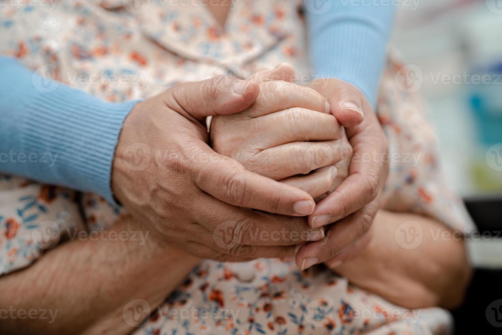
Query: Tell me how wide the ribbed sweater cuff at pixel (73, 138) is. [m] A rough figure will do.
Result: 0.09 m.
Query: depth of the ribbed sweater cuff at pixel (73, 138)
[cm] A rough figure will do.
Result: 31 cm.
